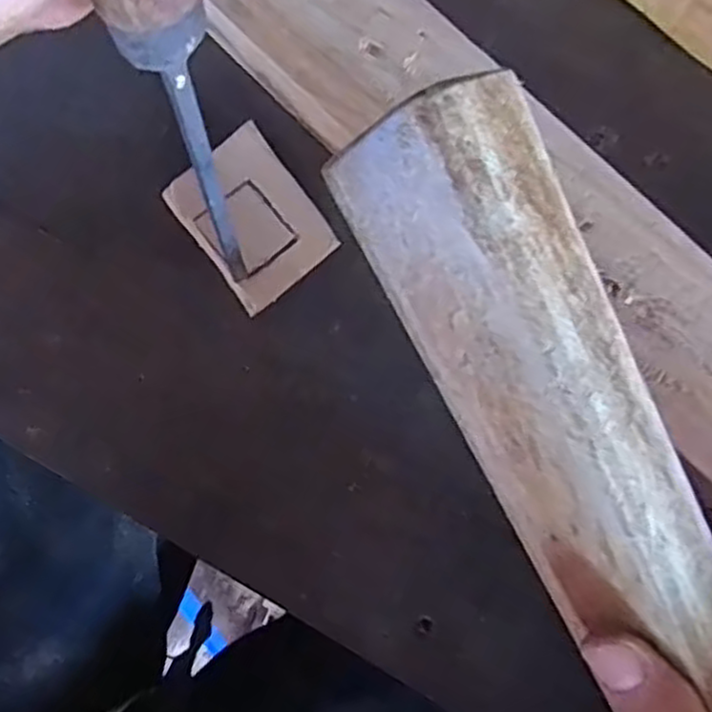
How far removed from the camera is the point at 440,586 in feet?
0.893

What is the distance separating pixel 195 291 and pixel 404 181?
0.338 feet

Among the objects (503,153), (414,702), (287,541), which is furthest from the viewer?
(414,702)

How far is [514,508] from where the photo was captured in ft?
0.749

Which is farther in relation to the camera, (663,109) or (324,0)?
(663,109)

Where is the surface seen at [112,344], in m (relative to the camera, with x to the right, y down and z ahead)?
(-0.093, -0.005, 0.268)

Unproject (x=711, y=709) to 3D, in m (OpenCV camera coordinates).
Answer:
(0.090, 0.092, 0.216)

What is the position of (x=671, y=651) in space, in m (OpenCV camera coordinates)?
(0.080, 0.077, 0.215)

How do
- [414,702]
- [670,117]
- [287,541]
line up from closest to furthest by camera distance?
[287,541]
[670,117]
[414,702]

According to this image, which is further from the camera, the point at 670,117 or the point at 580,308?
the point at 670,117

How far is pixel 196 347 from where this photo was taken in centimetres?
27.1

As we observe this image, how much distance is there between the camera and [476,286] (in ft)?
0.676

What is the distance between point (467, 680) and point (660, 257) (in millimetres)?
160

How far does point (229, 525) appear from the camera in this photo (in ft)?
0.855

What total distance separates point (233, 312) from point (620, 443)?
137 millimetres

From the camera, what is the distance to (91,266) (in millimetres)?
271

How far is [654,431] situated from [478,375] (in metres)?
0.051

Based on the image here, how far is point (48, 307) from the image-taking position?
0.876ft

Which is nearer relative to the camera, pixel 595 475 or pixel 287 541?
pixel 595 475

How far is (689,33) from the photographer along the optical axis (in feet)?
1.014

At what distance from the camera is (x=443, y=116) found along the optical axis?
0.195 meters

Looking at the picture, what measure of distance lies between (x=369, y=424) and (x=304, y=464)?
0.028 m

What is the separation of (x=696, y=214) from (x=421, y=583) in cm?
17.2
